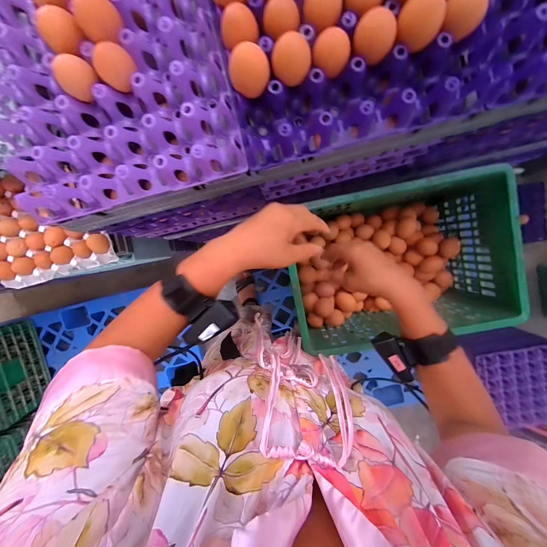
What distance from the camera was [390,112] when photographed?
32.2 centimetres

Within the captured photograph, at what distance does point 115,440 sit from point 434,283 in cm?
76.5

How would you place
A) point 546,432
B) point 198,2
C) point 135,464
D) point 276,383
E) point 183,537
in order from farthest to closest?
1. point 546,432
2. point 198,2
3. point 276,383
4. point 135,464
5. point 183,537

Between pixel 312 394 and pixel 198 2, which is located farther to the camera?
pixel 198 2

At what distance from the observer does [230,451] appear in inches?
7.60

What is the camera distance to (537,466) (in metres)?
0.24

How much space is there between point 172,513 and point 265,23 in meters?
0.46

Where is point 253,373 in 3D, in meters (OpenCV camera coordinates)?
(-0.022, 0.109, 0.284)

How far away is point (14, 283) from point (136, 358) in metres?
0.66

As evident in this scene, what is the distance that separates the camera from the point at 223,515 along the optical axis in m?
0.17

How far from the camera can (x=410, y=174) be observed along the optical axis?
2.031 feet

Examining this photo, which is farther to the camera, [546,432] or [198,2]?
[546,432]

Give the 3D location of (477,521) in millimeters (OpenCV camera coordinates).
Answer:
(153, 186, 197)

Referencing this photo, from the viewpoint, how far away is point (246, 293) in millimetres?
1263

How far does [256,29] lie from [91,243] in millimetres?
581

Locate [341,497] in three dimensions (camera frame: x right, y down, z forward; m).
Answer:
(0.046, 0.152, 0.177)

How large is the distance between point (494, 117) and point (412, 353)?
34.2 centimetres

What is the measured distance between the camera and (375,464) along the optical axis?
220 mm

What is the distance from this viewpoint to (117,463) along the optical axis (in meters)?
0.18

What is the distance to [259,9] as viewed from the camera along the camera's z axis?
29.8 cm

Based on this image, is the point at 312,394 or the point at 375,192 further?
the point at 375,192

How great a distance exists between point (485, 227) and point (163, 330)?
66.4 cm

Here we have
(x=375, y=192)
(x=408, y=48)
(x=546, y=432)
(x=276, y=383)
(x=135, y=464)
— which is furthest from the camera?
(x=546, y=432)
